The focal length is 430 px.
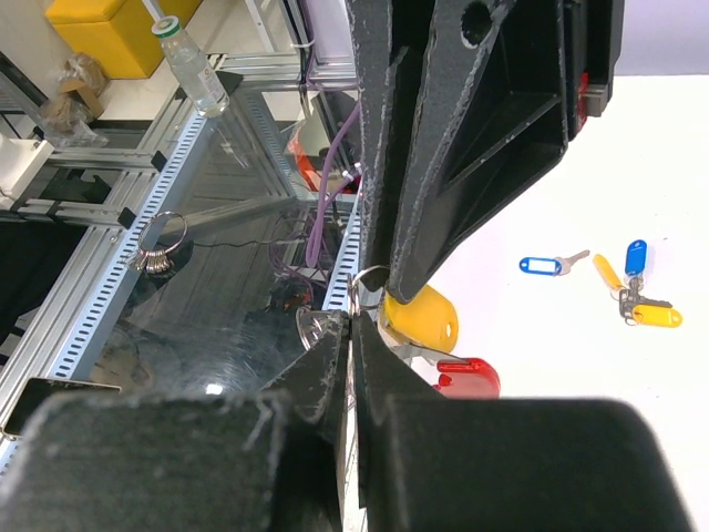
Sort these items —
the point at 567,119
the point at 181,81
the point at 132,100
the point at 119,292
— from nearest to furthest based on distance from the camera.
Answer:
the point at 567,119 < the point at 119,292 < the point at 181,81 < the point at 132,100

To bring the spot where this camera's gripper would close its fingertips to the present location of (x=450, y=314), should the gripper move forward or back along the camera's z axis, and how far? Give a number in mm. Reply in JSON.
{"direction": "forward", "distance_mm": 20}

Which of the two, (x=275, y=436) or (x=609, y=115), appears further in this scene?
(x=609, y=115)

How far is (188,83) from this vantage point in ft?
2.46

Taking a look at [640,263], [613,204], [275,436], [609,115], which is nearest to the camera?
[275,436]

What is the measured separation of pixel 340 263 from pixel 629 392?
366mm

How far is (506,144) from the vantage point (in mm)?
144

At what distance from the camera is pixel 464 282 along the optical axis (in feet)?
1.76

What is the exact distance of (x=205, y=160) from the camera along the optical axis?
80.7 centimetres

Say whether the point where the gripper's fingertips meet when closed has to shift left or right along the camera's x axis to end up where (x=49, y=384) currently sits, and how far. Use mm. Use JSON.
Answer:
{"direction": "left", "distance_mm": 418}

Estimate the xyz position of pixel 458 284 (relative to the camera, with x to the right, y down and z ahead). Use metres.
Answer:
(0.127, 0.019, 0.539)

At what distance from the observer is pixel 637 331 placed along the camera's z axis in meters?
0.47

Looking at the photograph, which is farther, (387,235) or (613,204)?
(613,204)

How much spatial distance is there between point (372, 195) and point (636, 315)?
45.6cm

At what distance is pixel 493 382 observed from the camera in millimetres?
171

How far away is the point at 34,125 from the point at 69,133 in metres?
0.20

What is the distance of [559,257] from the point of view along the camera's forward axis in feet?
1.72

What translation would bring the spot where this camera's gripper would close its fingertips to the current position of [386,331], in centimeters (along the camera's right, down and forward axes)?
(1.2, 0.4, 0.2)

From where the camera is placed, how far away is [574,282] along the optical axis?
0.51 metres

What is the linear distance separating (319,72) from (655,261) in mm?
628

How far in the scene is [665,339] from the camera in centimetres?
45.7

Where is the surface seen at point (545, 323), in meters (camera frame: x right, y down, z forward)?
(0.217, 0.062, 0.492)

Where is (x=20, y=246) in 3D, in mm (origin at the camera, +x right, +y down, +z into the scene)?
(-616, -41, 782)

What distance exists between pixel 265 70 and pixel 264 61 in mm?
26

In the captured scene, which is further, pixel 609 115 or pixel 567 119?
pixel 609 115

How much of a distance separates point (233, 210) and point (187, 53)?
28.6cm

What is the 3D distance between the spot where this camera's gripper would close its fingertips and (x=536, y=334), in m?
0.40
